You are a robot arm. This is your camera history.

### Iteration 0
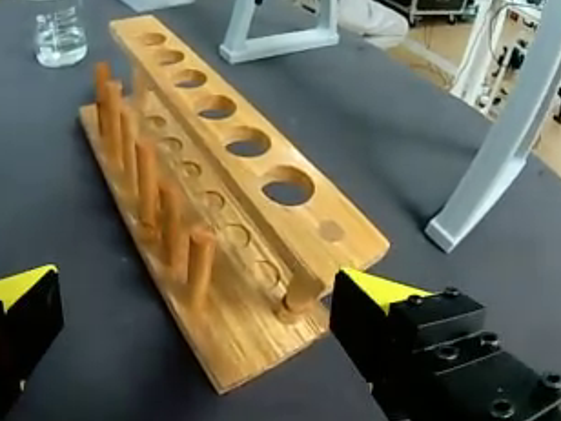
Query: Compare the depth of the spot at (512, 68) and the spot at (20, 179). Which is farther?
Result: The spot at (512, 68), it's more distant.
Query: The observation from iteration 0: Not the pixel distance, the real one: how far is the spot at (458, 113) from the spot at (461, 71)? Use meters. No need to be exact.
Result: That's roughly 1.50 metres.

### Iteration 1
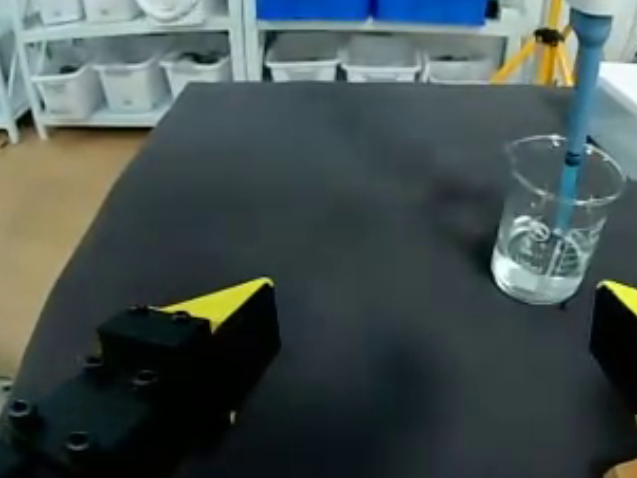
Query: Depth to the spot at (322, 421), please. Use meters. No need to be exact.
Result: 0.20 metres, roughly.
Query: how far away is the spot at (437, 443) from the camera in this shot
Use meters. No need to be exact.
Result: That's 0.19 metres.
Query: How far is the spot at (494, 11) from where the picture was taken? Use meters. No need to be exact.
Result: 1.47 metres or so.
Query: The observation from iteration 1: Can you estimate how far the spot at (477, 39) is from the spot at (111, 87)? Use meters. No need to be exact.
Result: The distance is about 1.71 metres.

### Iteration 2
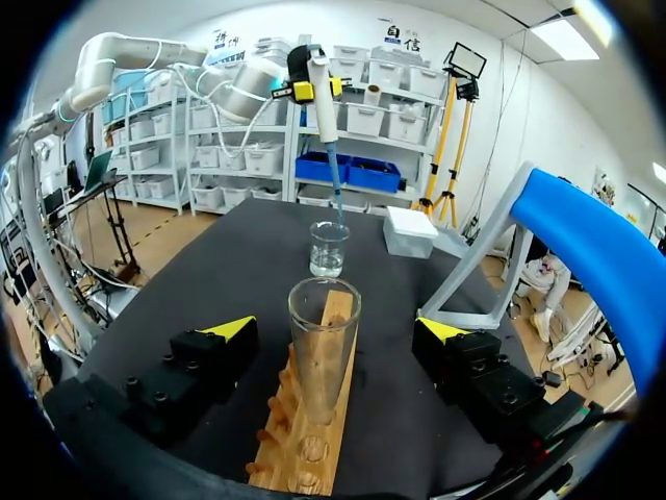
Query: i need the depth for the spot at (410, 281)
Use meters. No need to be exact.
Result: Looks like 0.40 metres.
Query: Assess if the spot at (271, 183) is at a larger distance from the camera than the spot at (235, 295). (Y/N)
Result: Y
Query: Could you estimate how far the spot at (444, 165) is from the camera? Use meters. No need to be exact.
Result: 1.99 metres, roughly.

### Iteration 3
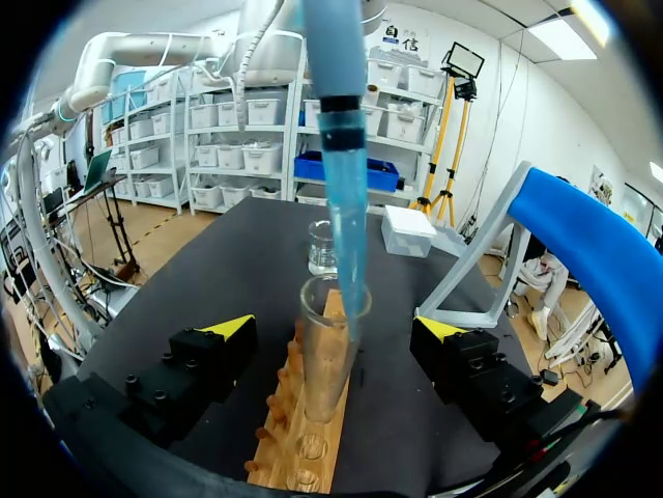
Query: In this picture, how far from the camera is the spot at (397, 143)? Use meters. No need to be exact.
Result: Roughly 1.53 metres.
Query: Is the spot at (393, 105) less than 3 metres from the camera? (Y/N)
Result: Y
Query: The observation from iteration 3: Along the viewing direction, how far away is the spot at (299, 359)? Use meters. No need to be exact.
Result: The camera is 0.23 metres from the spot at (299, 359).

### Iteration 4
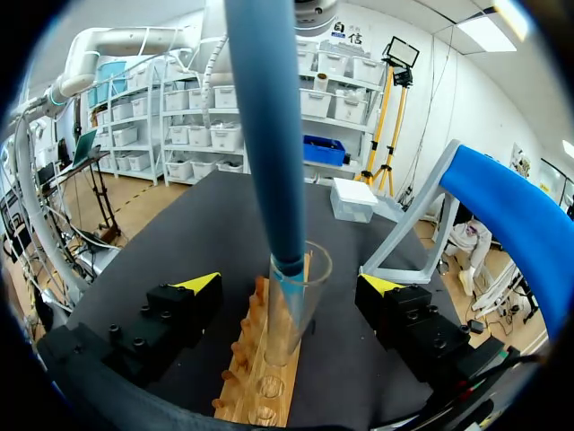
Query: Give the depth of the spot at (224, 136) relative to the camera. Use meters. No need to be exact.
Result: 1.63 metres.
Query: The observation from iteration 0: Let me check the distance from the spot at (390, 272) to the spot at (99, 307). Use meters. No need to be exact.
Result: About 0.17 metres.
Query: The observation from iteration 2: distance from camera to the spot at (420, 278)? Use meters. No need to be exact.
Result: About 0.41 metres from the camera.
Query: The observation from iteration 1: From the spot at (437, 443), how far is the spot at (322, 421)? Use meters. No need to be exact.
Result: Close to 0.05 metres.
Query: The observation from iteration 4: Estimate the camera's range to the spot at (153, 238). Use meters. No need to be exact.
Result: Around 0.32 metres.
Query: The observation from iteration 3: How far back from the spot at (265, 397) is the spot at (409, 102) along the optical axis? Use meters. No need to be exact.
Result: The spot at (409, 102) is farther by 1.40 metres.
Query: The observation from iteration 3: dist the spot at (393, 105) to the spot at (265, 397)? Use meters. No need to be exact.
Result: That's roughly 1.75 metres.
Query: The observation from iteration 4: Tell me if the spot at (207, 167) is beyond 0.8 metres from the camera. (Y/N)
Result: Y
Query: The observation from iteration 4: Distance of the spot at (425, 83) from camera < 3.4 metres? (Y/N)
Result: Y
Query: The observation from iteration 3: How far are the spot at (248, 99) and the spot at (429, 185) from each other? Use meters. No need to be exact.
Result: 2.02 metres or so.
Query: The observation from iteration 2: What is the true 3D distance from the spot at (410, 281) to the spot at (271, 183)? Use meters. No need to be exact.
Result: Best guess: 1.99 metres.
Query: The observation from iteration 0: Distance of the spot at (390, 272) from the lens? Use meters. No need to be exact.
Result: I'd say 0.24 metres.
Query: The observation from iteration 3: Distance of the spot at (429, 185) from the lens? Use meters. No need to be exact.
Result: 1.56 metres from the camera.
